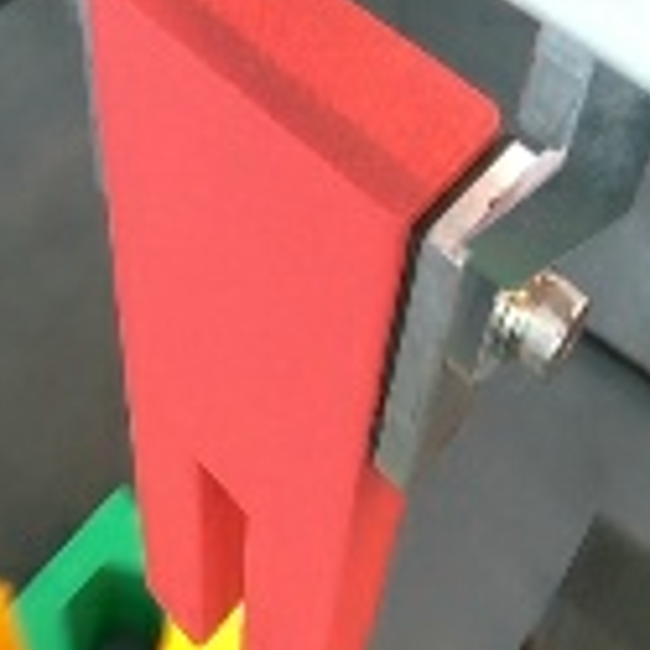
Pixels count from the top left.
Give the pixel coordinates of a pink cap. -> No pink cap in view, so I can't say.
Roughly how far is the salmon-pink notched block seen at (267, 351) from the point at (299, 132) in the actual scene? -> 3.8 centimeters
